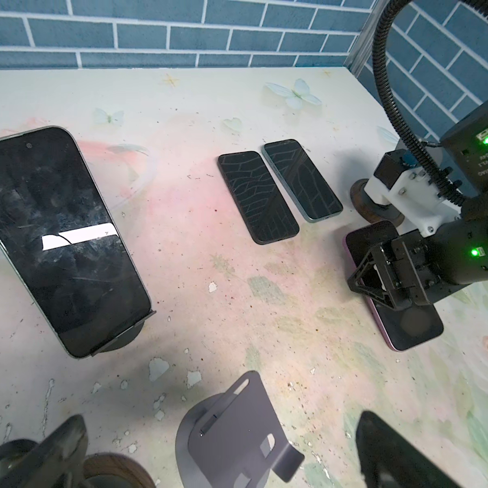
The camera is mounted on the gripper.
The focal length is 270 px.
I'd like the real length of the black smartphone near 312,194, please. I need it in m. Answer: 0.147
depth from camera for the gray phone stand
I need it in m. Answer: 0.173
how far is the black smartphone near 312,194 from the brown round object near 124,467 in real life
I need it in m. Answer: 0.384
